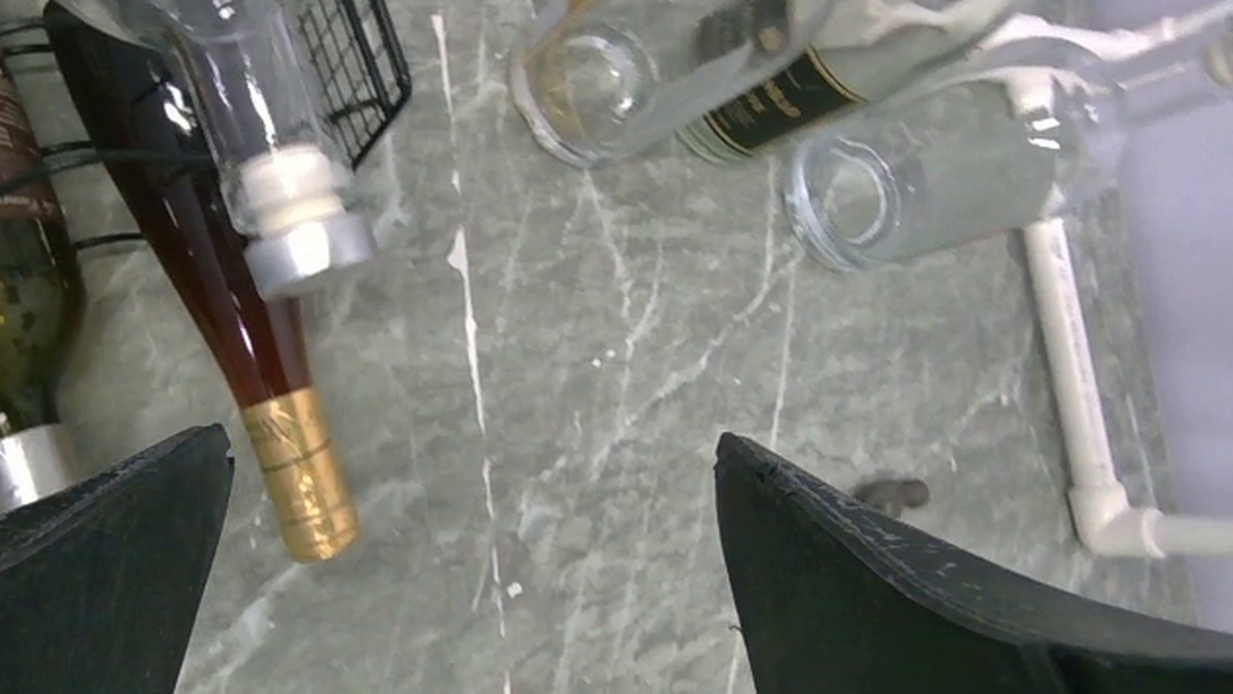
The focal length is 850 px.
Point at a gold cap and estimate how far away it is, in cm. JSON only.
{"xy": [284, 423], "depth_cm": 31.2}
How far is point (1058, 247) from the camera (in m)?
0.594
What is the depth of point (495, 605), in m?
0.398
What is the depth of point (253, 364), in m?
0.310
